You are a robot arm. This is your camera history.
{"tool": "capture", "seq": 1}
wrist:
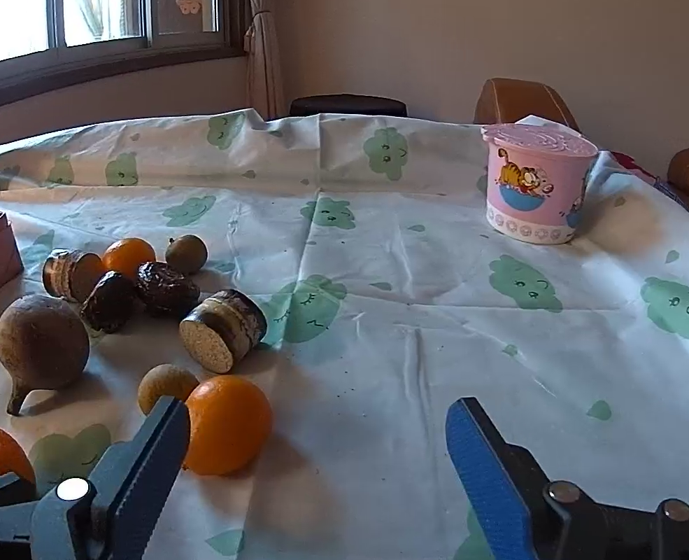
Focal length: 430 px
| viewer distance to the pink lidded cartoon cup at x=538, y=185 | 30.7 cm |
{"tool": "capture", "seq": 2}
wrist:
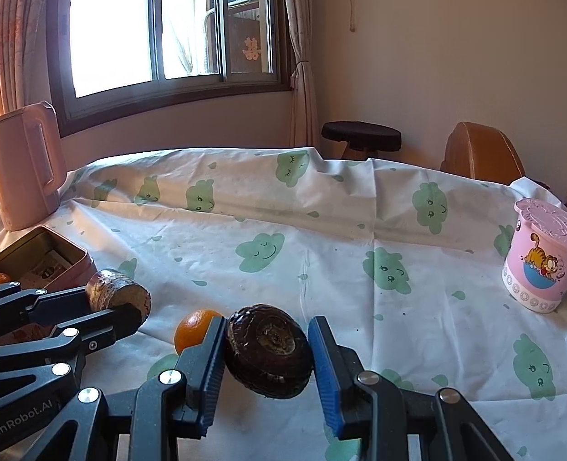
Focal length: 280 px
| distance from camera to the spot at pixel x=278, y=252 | 27.0 cm |
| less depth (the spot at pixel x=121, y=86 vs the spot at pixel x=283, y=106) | the spot at pixel x=121, y=86 |
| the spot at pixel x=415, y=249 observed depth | 27.5 cm |
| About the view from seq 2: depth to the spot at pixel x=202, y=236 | 30.0 cm |
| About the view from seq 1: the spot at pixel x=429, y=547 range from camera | 12.2 cm |
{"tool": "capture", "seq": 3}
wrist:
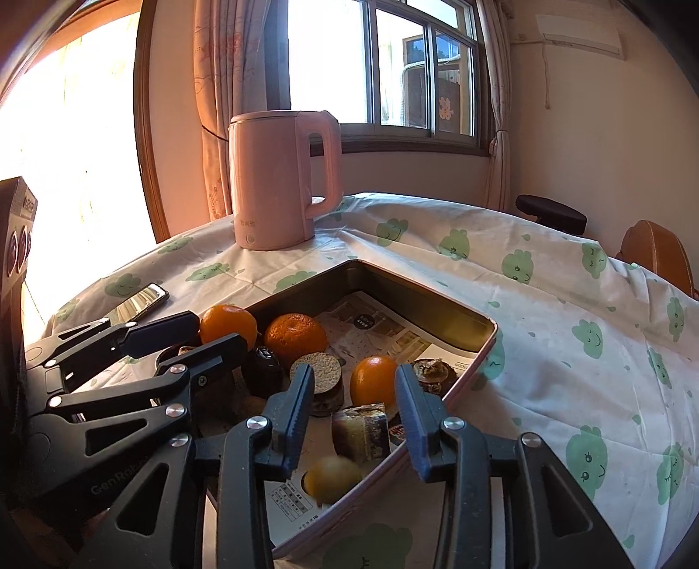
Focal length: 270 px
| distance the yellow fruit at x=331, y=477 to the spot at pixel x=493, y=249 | 32.4 cm |
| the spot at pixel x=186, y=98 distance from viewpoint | 62.4 cm |
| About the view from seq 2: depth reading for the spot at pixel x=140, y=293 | 14.1 cm |
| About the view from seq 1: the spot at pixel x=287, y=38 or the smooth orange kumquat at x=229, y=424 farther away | the spot at pixel x=287, y=38 |
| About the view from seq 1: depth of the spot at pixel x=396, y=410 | 17.8 cm |
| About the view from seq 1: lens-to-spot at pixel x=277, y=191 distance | 40.0 cm |
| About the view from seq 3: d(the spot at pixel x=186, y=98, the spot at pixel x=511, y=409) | 118.6 cm |
